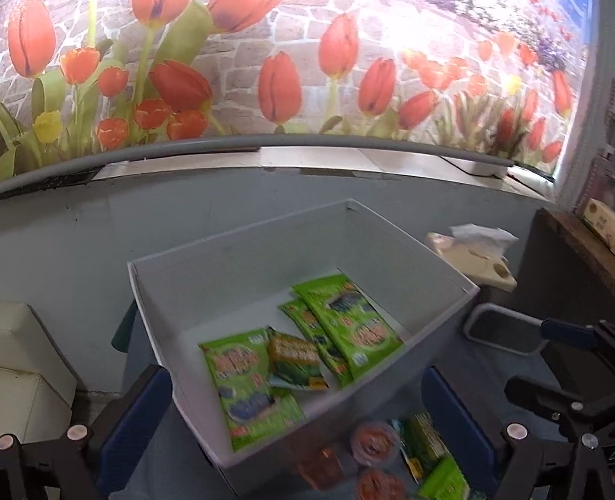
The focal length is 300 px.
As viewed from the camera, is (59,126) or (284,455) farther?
(59,126)

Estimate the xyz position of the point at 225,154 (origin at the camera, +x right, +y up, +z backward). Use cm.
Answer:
(-13.4, 16.1, -47.7)

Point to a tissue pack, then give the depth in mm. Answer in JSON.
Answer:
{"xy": [472, 253], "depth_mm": 396}

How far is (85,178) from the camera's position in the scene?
0.381 metres

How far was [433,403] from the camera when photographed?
90 millimetres

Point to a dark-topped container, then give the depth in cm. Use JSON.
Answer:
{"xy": [502, 332], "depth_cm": 34.7}

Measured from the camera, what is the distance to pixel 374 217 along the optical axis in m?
0.379

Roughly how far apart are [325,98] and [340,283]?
259mm

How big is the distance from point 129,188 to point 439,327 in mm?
462

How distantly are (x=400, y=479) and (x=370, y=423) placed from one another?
0.225 feet

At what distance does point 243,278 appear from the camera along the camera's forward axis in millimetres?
349

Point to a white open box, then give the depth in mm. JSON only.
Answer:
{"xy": [255, 253], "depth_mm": 344}

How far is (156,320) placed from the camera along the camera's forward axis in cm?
29.9

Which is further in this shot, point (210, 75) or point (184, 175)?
point (184, 175)

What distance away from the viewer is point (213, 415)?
25.4 cm

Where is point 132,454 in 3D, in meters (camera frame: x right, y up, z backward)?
(-0.052, -0.059, -0.064)

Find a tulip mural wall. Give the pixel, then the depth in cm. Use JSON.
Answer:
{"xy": [255, 61], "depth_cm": 33.5}

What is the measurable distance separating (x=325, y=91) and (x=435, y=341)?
346 millimetres

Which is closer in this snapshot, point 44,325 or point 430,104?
point 430,104

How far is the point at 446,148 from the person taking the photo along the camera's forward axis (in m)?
0.498

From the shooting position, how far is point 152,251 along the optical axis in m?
0.482
